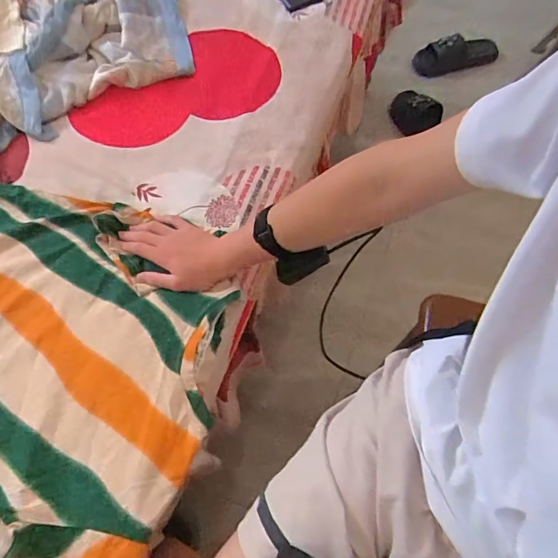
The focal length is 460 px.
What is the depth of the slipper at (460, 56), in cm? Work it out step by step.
Edge pixels: (411, 66), (496, 44)
True span across the line of sight ≈ 28.6 cm
Span in the image = √((496 - 411)² + (66 - 44)²) = 88 px
Distance = focal length · true span / span in the image = 460 · 28.6 / 88 = 149.5 cm
